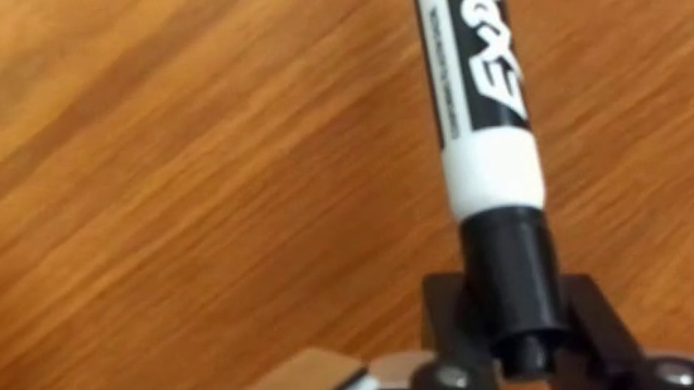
Check whether the distance from the camera to the table at [121, 94] is below 20 cm. True or false?

false

Check whether the distance from the camera to the spot at pixel [572, 248] is below 10 cm. True or false?

false

Check whether the distance from the camera to the spot at pixel [237, 295] is below 10 cm. True or false?

false

Check whether the distance from the camera to the spot at pixel [150, 337] is below 10 cm. True or false?

false

Check whether the distance from the camera to the spot at pixel [321, 83] is below 56 cm. True or false?

true

